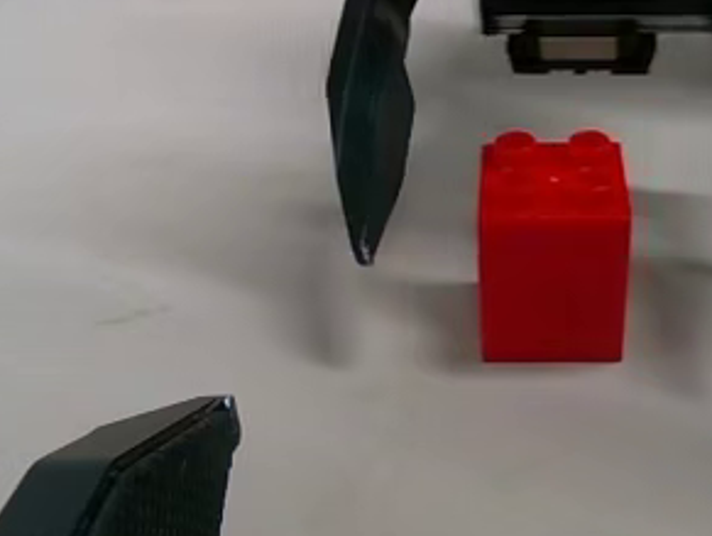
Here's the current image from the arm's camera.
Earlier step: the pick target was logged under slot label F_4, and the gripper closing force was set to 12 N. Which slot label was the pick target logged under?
The pick target was logged under slot label F_4.
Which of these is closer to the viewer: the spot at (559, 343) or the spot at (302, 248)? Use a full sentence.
Looking at the spot at (559, 343) and the spot at (302, 248), what sits nearer the lens is the spot at (559, 343).
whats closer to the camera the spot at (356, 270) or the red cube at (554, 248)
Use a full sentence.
Comparing how far the spot at (356, 270) and the red cube at (554, 248) are from the camera, the nearer is the red cube at (554, 248).
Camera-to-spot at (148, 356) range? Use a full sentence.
From the lens, the spot at (148, 356) is about 8.7 inches away.
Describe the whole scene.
A red toy building brick stands on a plain, pale surface, casting soft shadows. Two dark gripper fingers reach in from the top and the lower left, and part of a black object shows at the top right.
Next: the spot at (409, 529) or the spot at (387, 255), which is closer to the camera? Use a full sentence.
Between the spot at (409, 529) and the spot at (387, 255), the one that comes first in depth is the spot at (409, 529).
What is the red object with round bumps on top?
A toy building brick
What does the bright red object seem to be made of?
Shiny plastic
